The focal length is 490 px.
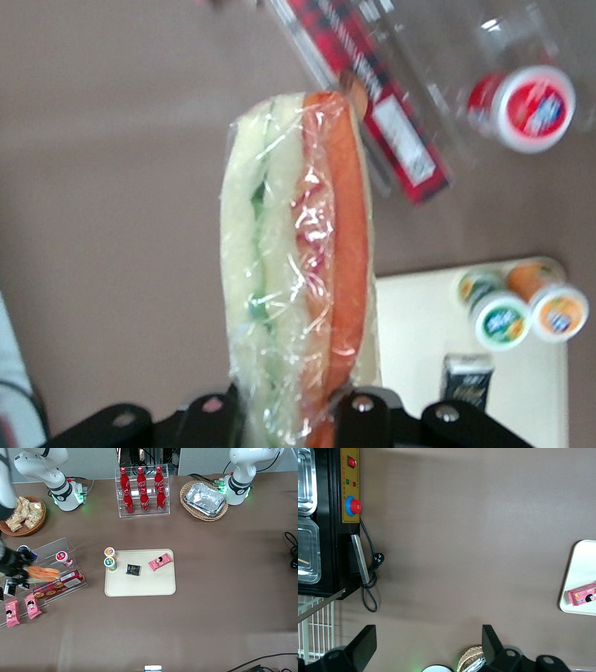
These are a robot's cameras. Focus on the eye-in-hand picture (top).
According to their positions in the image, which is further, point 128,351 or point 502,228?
point 128,351

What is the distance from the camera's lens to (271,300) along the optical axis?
0.503 feet

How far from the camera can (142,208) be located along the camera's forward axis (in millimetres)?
552

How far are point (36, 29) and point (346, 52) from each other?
0.328 metres

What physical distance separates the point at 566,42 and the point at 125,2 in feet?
1.454

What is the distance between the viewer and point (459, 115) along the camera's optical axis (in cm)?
49.4

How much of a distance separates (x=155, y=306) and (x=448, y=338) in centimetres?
34.5

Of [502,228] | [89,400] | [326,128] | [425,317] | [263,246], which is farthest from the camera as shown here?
[89,400]

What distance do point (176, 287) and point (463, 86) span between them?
38.6 centimetres

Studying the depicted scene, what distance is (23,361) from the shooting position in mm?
620

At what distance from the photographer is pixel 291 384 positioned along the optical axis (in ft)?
0.460

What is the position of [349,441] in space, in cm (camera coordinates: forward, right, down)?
(9.5, 1.0, 4.1)

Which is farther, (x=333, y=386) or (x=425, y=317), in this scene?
(x=425, y=317)

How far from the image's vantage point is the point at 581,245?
0.537m

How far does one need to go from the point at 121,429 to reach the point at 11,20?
0.526m

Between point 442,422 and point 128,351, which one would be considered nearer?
point 442,422

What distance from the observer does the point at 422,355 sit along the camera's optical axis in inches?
23.11

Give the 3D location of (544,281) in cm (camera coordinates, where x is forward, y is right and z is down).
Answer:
(49.8, 25.7, 6.0)

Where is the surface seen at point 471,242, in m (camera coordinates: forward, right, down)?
(0.543, 0.195, 0.021)

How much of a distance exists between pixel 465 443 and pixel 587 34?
50.7 cm

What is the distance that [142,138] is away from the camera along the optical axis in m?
0.528

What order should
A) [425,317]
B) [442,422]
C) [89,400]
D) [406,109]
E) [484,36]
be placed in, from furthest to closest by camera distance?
[89,400], [425,317], [484,36], [406,109], [442,422]

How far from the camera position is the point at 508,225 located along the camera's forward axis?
534mm
